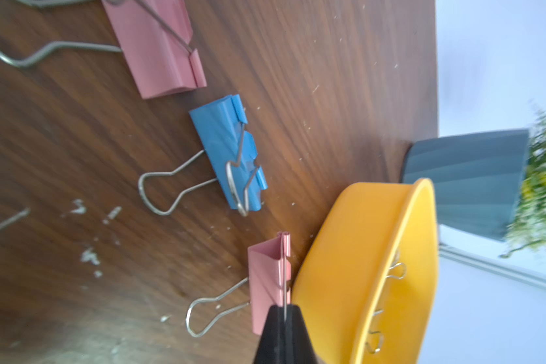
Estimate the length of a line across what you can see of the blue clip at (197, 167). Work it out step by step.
Actual span ≈ 5.8 cm
Edge pixels: (138, 187), (256, 149)
Span in the image = √((256 − 138)² + (187 − 149)²) = 124 px
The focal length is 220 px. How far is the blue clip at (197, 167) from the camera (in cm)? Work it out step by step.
Distance = focal length × actual span / span in the image = 220 × 5.8 / 124 = 10.3 cm
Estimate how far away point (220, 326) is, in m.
0.136
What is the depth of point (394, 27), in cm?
25.0
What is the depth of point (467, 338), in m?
0.597
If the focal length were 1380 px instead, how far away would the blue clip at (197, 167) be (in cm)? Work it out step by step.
Distance = focal length × actual span / span in the image = 1380 × 5.8 / 124 = 64.5 cm
